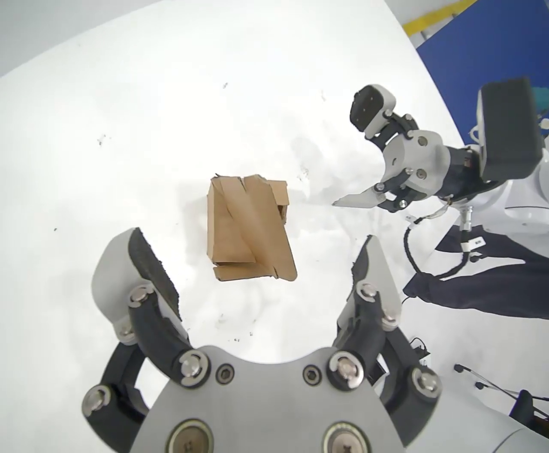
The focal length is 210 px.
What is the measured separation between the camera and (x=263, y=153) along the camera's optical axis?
0.297 metres

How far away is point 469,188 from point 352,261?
0.183 meters

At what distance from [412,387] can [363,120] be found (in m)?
0.273

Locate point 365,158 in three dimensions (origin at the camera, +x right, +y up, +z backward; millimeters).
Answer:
(174, 128, -357)

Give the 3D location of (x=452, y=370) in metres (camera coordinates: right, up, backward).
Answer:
(1.429, -1.071, -1.444)

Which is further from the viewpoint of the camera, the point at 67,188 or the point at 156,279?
the point at 67,188

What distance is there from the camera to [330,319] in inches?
12.91

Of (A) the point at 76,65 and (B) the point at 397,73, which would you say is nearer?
(A) the point at 76,65

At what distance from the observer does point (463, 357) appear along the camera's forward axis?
149.3 centimetres

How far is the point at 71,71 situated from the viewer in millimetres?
219

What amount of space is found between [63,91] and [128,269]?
0.949ft

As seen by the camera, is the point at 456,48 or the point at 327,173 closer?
the point at 327,173

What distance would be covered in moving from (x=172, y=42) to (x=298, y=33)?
203 mm

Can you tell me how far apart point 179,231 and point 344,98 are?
34.7 centimetres

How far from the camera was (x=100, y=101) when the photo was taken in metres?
0.231

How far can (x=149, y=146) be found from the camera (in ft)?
0.815

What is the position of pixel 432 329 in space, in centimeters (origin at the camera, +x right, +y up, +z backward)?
(113.8, -67.5, -134.5)

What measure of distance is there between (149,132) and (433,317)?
184.8cm

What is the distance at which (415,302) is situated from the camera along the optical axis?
1291 millimetres

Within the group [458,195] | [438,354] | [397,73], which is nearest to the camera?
[458,195]

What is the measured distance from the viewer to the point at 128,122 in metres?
0.241

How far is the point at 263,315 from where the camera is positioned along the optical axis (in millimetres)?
292

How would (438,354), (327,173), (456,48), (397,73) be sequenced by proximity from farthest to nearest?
1. (438,354)
2. (456,48)
3. (397,73)
4. (327,173)
